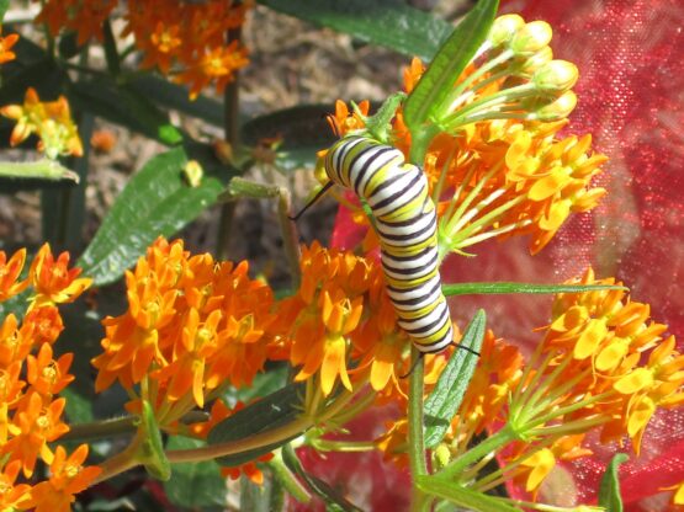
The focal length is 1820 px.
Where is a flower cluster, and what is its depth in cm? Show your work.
Pixel: (186, 330)
Endpoints: (97, 389), (258, 281)
Size in the image = sqrt((258 - 97)**2 + (389 - 281)**2) = 194 px
Real size ~ 3.5 cm
Depth = focal length * real size / size in the image = 1820 * 3.5 / 194 = 32.8 cm
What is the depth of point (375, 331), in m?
0.324
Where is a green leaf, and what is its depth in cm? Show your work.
Pixel: (518, 288)
Endpoints: (441, 288), (626, 288)
Size in the image = 626 - 441 = 185 px
Real size ~ 3.3 cm
Depth = focal length * real size / size in the image = 1820 * 3.3 / 185 = 32.5 cm
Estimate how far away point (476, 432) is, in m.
0.361
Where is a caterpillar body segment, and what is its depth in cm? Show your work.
Pixel: (398, 234)
Endpoints: (356, 136), (443, 347)
Size in the image = sqrt((443 - 356)**2 + (347 - 136)**2) = 228 px
Real size ~ 3.8 cm
Depth = focal length * real size / size in the image = 1820 * 3.8 / 228 = 30.3 cm
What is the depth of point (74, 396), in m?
0.480
